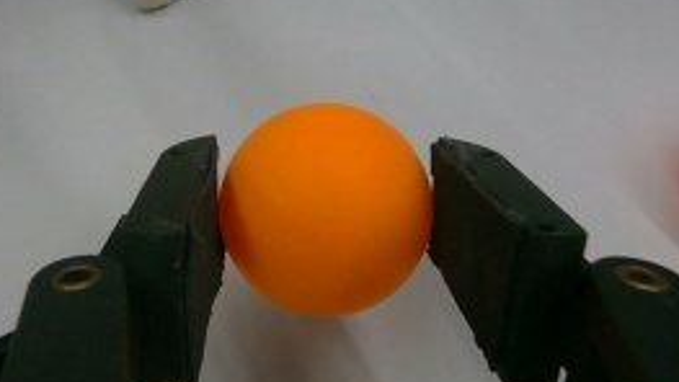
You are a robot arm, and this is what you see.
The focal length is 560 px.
How far back from the lens is the orange ball at pixel (324, 189)? Roughly is fine.
=> around 3 inches
Before the grasp: does the orange ball at pixel (324, 189) fit within a 0.73 inches grip aperture?
=> no
